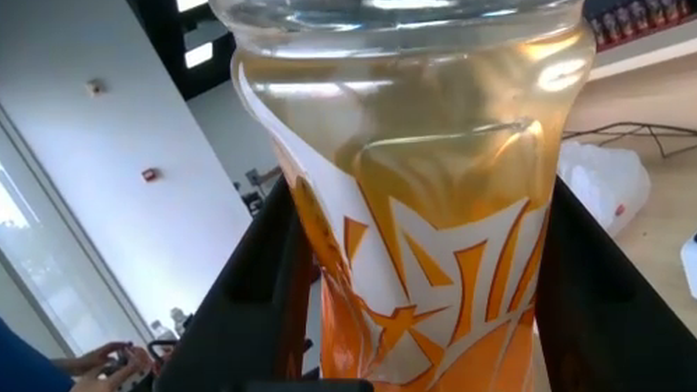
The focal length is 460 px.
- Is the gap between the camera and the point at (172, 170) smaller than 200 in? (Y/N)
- Y
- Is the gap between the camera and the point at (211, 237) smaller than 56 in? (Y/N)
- N
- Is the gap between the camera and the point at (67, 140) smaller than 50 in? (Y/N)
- N
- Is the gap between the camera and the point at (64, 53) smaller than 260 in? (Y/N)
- Y
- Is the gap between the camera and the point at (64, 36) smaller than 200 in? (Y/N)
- Y
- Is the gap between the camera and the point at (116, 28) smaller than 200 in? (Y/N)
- Y
